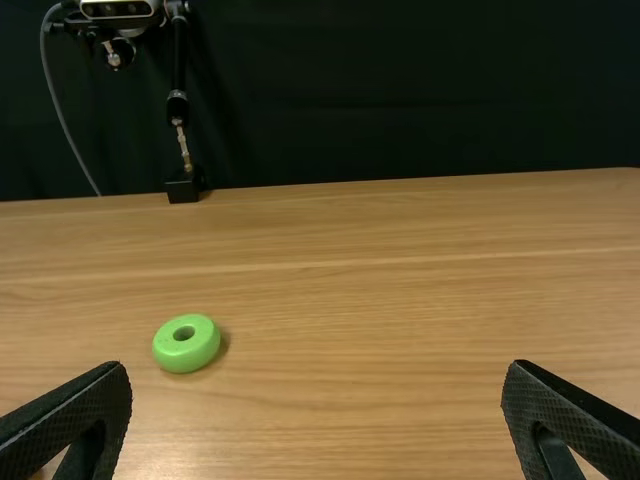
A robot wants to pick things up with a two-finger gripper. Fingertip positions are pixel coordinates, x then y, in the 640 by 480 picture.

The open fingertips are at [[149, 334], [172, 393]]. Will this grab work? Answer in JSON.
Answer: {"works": false, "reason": "slips"}

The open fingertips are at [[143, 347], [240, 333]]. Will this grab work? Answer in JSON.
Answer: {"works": true}

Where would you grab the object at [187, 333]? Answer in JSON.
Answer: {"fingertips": [[143, 366], [232, 332]]}

